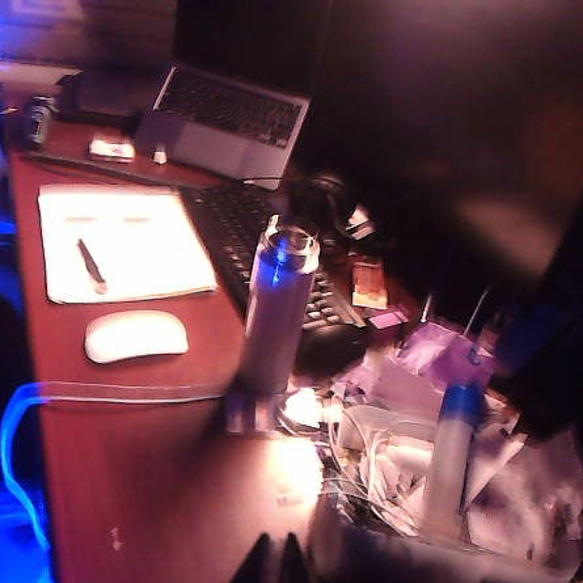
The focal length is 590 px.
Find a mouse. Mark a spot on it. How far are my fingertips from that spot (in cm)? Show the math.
Where the fingertips would meet: at (276, 544), depth: about 9.6 cm
Mouse: at (122, 334), depth: about 73.1 cm
Ahead = object depth - fingertip depth = 73.1 - 9.6 = 63.5 cm
Right of the fingertips: about -24.8 cm
Down from the fingertips: about -1.0 cm
Total distance = sqrt(ahead^2 + right^2 + down^2) = sqrt(63.5^2 + (-24.8)^2 + (-1.0)^2) = 68.2 cm
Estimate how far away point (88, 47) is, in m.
1.480
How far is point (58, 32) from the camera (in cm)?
144.5
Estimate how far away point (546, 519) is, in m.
0.534
